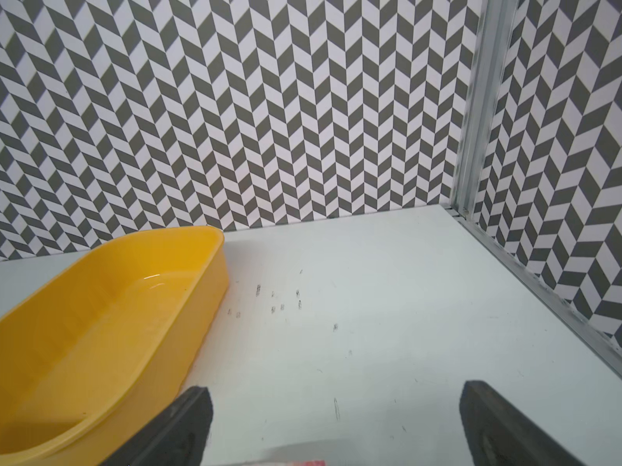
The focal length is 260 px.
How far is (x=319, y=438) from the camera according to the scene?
0.598ft

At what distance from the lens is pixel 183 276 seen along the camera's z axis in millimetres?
343

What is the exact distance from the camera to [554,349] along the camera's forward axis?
0.228 m

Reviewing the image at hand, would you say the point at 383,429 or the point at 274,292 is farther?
the point at 274,292

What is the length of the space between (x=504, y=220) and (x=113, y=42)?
590 mm

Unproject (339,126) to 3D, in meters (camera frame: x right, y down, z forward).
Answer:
(0.044, -0.154, 0.413)

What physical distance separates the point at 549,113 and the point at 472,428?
15.00 inches

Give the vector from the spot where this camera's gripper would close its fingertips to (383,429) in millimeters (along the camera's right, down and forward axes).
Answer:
(47, 78, 91)

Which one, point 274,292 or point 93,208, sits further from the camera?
point 93,208

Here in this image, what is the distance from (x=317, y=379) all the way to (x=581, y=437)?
0.597 feet

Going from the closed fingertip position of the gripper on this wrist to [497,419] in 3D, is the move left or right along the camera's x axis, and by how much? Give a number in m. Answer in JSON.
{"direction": "right", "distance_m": 0.042}

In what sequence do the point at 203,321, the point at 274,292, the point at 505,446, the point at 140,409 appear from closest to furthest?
the point at 505,446 → the point at 140,409 → the point at 203,321 → the point at 274,292

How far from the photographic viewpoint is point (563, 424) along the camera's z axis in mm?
180

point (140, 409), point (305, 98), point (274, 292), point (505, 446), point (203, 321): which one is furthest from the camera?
point (305, 98)

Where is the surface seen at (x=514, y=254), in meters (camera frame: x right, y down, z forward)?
(0.300, 0.030, 0.387)

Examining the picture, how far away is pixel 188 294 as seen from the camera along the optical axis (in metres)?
0.223

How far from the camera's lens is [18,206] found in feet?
1.353

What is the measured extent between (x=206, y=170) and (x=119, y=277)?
18.9 cm

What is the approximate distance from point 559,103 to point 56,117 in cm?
63.8

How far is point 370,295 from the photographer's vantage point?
0.973ft

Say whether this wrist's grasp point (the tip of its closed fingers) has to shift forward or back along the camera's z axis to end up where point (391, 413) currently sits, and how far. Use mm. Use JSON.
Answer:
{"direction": "forward", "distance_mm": 99}

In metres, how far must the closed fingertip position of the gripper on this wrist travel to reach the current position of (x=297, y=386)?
0.139

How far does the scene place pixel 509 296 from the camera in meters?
0.281

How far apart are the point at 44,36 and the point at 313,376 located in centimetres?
48.7

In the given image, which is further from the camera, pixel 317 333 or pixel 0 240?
pixel 0 240

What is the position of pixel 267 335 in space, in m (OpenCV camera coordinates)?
(-0.044, 0.096, 0.258)

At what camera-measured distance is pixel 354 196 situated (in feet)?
1.535
